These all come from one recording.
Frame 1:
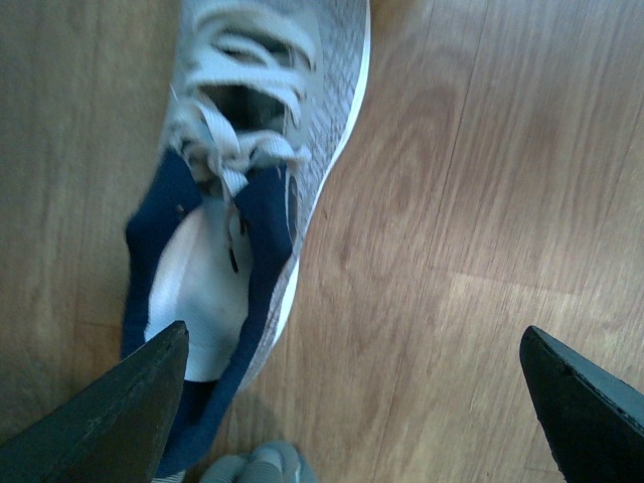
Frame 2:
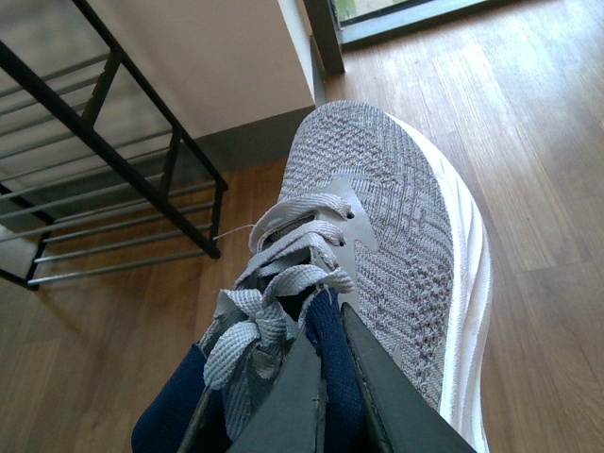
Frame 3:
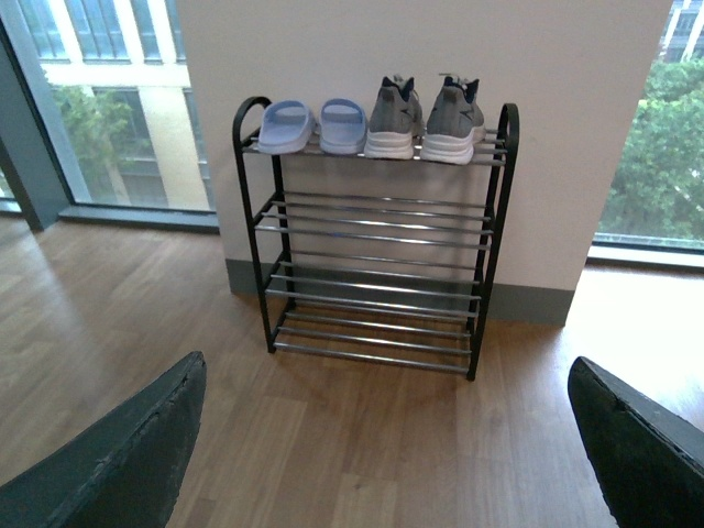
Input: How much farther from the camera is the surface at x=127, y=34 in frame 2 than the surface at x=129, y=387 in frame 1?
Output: 20.3 inches
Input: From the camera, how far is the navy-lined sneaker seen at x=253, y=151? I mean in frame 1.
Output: about 5.5 inches
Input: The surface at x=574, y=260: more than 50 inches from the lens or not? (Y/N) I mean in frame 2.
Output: N
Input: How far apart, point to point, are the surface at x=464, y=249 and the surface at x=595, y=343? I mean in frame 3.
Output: about 16.7 inches
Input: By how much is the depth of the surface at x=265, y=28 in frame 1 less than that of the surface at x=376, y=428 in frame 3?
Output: 30.7 inches
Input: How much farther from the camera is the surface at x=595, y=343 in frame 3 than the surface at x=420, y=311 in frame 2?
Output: 39.6 inches
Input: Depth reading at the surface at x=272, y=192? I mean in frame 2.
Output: about 31.3 inches
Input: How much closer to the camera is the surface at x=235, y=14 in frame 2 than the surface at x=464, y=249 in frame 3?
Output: 20.5 inches
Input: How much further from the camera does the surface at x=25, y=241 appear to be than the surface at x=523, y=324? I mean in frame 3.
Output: about 17.7 inches
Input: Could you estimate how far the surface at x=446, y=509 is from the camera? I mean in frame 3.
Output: about 31.0 inches
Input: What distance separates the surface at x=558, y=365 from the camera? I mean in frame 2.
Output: about 20.1 inches
